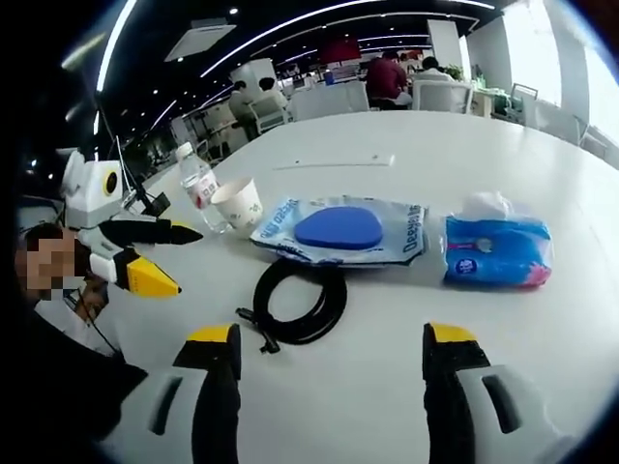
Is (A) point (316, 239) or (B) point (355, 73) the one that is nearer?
(A) point (316, 239)

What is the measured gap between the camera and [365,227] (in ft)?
0.829

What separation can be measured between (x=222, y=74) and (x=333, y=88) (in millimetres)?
4838

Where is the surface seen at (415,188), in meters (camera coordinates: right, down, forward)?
(0.156, -0.082, 0.322)

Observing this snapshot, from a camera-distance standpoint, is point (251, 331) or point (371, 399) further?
point (251, 331)

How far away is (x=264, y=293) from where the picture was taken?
0.747 ft

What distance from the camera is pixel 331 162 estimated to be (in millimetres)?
468

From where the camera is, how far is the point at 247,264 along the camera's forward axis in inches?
11.13

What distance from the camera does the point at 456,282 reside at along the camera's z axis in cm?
18.4

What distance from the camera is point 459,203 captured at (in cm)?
27.0

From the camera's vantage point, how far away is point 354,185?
14.55 inches

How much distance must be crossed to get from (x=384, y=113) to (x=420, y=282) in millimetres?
884

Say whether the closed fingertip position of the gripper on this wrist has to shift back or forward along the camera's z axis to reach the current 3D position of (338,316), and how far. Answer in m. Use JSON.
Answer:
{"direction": "forward", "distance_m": 0.062}

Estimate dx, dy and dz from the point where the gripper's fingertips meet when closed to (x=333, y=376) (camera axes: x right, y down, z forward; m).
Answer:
(-0.004, 0.071, 0.024)

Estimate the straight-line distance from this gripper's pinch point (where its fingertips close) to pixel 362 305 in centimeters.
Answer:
7.7

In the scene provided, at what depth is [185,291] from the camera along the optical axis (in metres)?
0.271

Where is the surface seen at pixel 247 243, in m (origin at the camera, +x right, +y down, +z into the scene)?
(-0.127, 0.012, 0.319)

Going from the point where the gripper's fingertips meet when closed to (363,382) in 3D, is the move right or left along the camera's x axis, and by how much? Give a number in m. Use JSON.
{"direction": "right", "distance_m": 0.022}

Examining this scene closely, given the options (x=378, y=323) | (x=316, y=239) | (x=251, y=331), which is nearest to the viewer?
(x=378, y=323)

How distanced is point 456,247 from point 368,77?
2.409 meters

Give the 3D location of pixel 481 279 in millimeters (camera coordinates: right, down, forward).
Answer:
(158, 45, 159)

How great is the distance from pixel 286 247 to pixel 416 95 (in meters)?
1.253

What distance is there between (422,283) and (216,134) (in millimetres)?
4940

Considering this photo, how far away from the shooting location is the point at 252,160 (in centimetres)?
66.1

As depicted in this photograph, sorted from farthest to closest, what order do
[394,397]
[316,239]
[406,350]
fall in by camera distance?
1. [316,239]
2. [406,350]
3. [394,397]

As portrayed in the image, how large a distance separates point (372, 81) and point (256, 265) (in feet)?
7.709
